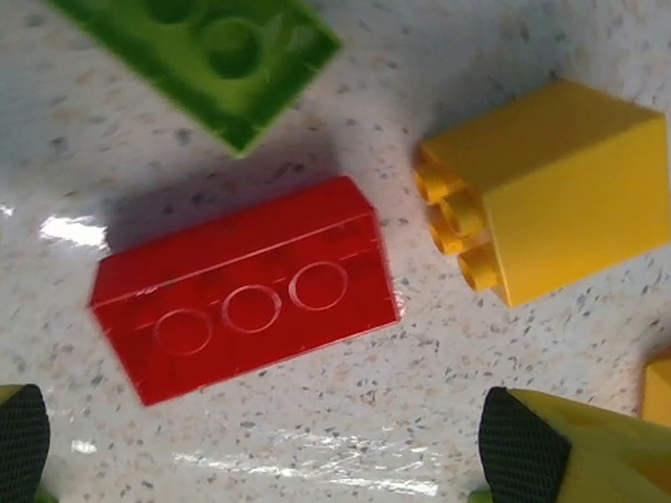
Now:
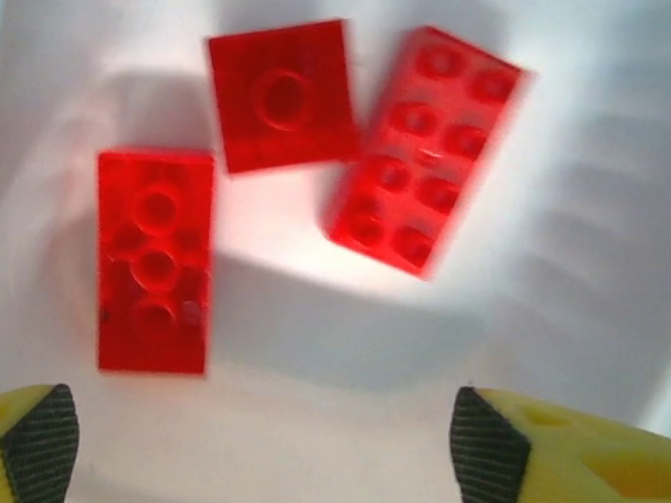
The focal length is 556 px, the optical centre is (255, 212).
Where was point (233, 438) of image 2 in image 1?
out of view
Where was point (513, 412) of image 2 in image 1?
on the gripper
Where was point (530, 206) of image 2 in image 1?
out of view
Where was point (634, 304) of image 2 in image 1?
out of view
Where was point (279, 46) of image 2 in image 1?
moved
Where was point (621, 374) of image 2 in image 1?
out of view
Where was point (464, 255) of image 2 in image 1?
out of view
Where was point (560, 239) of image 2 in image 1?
out of view
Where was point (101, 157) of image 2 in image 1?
moved
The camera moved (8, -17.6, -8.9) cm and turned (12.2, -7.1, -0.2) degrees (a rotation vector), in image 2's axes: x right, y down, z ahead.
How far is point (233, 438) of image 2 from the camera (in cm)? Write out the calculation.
In image 1: out of view, so can't triangulate
Estimated depth ≈ 18.1 cm
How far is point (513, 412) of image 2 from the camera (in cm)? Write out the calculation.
In image 1: it moves with the camera, so can't triangulate
Estimated depth ≈ 7.7 cm
